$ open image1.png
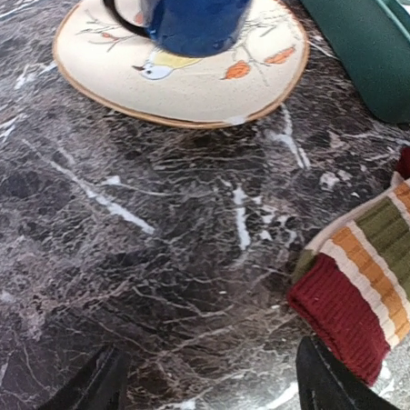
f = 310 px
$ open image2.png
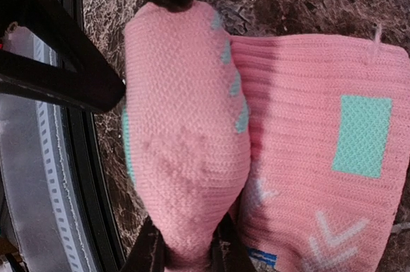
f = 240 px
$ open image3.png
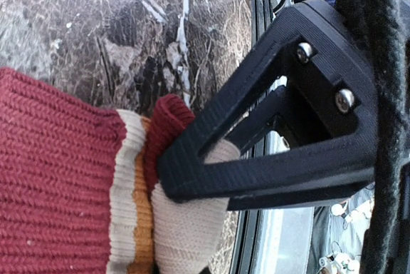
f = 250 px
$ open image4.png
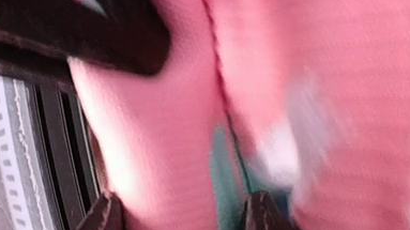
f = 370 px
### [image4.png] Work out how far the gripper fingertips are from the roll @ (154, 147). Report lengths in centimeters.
1.8

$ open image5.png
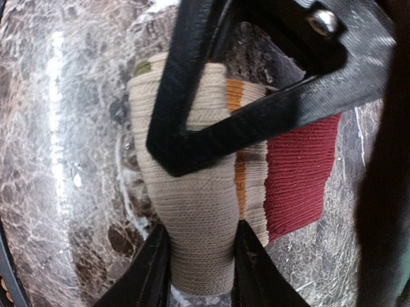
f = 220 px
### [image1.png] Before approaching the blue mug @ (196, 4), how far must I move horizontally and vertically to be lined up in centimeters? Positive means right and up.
[-0.8, 12.3]

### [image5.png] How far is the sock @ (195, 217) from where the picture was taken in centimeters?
7.1

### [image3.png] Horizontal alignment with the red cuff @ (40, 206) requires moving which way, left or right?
left

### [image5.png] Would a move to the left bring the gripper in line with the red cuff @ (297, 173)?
No.

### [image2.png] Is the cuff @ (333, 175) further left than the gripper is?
No.

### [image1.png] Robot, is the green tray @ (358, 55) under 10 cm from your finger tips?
No.

